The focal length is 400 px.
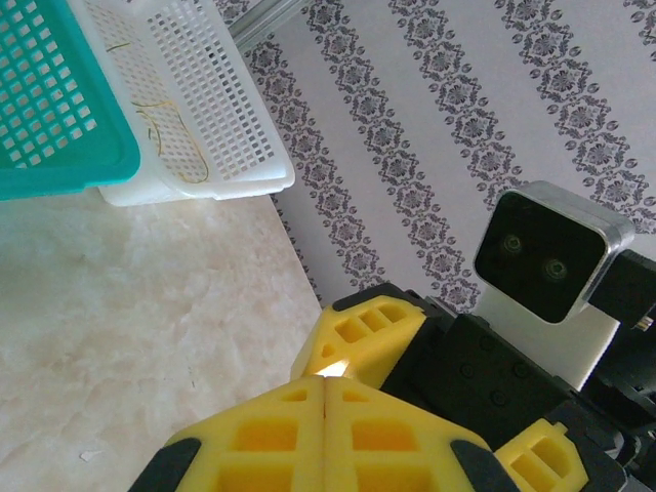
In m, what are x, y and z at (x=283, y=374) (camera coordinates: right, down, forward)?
(-0.048, 0.161, 0.518)

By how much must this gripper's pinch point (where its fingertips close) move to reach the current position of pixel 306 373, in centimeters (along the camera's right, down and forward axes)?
(-0.5, 0.7, 3.9)

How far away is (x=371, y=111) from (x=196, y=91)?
0.970 ft

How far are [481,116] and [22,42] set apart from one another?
581 millimetres

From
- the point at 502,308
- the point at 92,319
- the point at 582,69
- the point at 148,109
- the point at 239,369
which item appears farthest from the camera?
the point at 582,69

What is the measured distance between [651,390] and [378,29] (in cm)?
64.9

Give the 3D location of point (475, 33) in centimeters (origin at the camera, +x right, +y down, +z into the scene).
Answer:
(23.8, -33.3, 61.6)

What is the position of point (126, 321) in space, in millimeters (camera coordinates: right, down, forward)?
(-172, 63, 354)

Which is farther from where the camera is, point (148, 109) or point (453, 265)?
point (453, 265)

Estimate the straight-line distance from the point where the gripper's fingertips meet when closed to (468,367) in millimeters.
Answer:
98

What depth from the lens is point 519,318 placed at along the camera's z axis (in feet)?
0.55

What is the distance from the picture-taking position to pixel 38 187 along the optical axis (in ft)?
0.72

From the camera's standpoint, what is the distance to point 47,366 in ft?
0.93

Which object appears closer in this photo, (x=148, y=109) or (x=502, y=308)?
(x=502, y=308)

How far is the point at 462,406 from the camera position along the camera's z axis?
0.17 metres

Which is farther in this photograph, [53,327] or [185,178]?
[185,178]

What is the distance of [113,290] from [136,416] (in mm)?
109

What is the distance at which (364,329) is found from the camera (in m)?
0.15

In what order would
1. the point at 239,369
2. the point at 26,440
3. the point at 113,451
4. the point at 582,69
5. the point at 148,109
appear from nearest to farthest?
the point at 26,440 < the point at 113,451 < the point at 239,369 < the point at 148,109 < the point at 582,69

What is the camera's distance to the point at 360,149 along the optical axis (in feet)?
2.32

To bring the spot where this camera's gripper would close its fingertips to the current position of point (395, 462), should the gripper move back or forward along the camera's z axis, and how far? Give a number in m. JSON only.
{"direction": "back", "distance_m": 0.035}

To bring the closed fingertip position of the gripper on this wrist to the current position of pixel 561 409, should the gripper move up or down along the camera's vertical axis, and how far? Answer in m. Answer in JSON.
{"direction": "down", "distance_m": 0.021}

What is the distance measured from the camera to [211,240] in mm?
506

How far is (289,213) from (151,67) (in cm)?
34.0

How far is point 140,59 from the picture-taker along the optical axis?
521 millimetres

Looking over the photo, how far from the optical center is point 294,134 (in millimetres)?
749

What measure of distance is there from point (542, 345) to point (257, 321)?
398 mm
